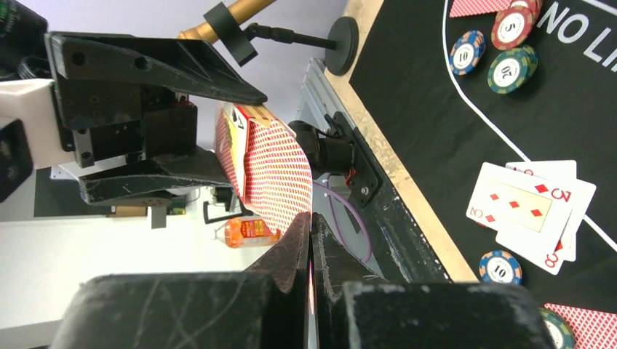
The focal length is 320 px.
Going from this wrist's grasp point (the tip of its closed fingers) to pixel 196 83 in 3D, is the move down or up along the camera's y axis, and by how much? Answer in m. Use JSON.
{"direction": "up", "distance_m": 0.089}

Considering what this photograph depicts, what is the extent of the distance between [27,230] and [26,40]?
2891mm

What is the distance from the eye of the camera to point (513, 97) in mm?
317

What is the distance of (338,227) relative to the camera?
2.061 ft

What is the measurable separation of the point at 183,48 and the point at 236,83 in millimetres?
47

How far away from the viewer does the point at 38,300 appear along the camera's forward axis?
2.108 metres

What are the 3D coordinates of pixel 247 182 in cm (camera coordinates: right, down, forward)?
(-4.8, 0.2, 22.4)

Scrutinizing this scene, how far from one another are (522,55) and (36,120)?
390mm

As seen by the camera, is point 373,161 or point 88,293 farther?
point 373,161

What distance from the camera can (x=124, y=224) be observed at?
2.494 metres

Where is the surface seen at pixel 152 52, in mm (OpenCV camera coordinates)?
(-113, -88, 219)

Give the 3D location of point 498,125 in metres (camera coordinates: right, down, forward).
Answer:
(0.195, -0.057, 0.332)

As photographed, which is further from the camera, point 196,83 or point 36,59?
point 36,59

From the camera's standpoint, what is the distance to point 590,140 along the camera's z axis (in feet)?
0.850

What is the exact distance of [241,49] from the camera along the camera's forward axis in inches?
21.30

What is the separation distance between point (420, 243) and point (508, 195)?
0.148 metres

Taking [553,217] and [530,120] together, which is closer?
[553,217]

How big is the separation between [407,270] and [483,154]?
198 millimetres

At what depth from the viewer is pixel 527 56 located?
11.40 inches

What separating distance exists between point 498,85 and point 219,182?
0.281 meters

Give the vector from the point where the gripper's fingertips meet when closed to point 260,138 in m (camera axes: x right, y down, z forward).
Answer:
(-0.033, -0.052, 0.056)

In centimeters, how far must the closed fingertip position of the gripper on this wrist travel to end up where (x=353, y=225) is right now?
44.3

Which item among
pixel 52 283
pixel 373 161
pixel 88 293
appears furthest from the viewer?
pixel 52 283

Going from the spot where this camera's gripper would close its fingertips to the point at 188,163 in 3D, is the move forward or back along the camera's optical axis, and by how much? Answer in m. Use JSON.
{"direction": "forward", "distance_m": 0.114}

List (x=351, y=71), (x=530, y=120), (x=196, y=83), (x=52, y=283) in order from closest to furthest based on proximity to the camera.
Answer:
(x=196, y=83) → (x=530, y=120) → (x=351, y=71) → (x=52, y=283)

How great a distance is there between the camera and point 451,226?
0.388 metres

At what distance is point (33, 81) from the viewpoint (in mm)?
199
